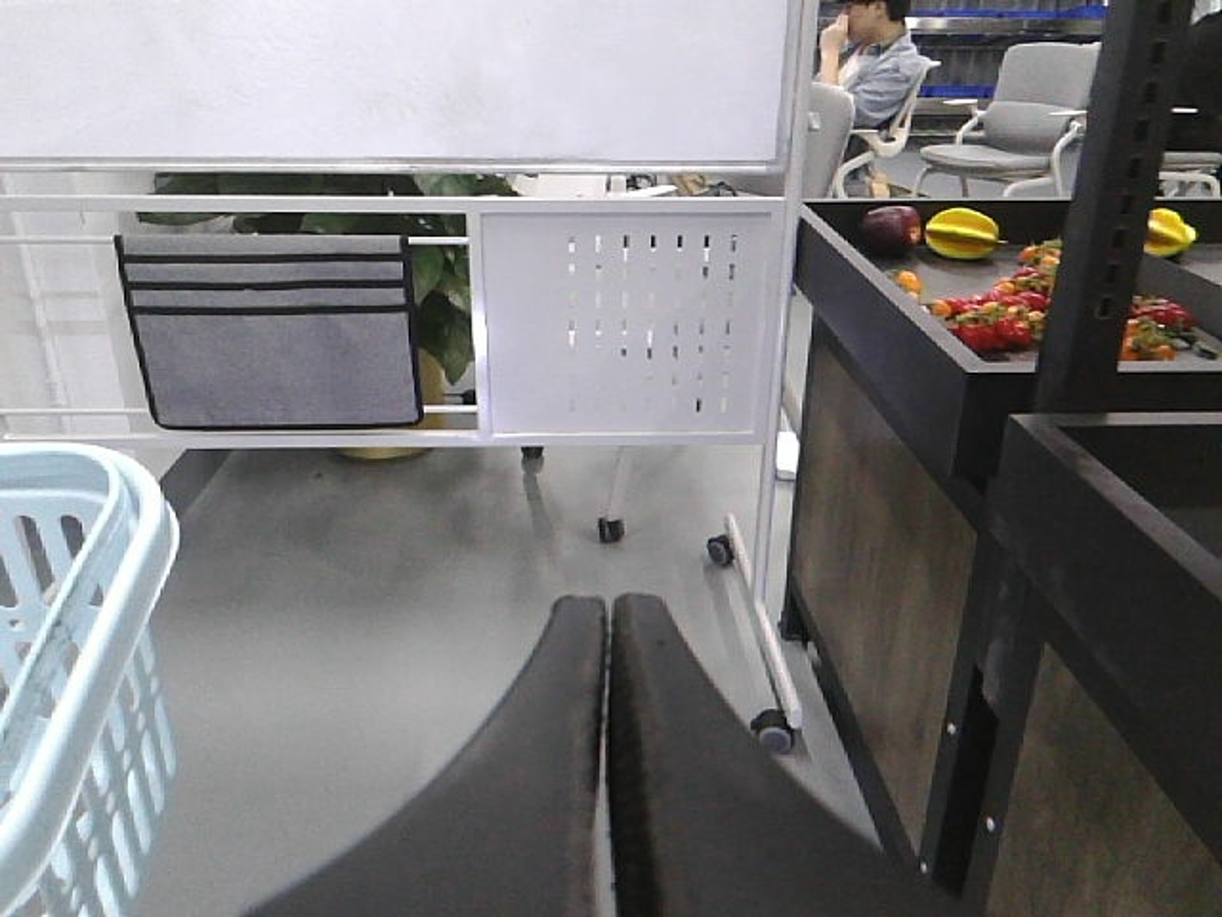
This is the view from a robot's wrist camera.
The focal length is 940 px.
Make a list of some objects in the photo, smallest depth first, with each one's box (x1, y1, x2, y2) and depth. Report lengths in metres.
1. white plastic basket: [0, 443, 178, 917]; 0.350 m
2. black display shelf: [934, 413, 1222, 915]; 0.688 m
3. black display shelf: [796, 199, 1222, 489]; 0.858 m
4. white rolling whiteboard: [0, 0, 800, 166]; 1.300 m
5. yellow fruit: [924, 206, 1001, 260]; 1.386 m
6. gray cloth: [116, 235, 422, 430]; 1.408 m

